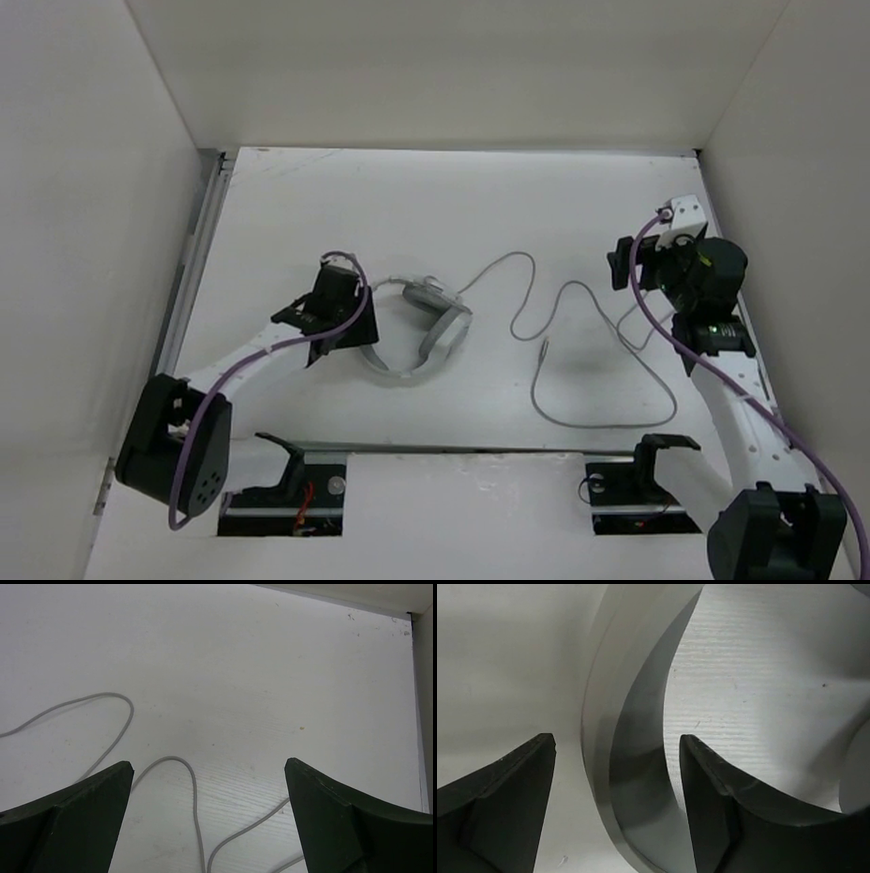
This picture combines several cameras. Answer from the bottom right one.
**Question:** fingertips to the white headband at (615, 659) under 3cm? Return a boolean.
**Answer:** false

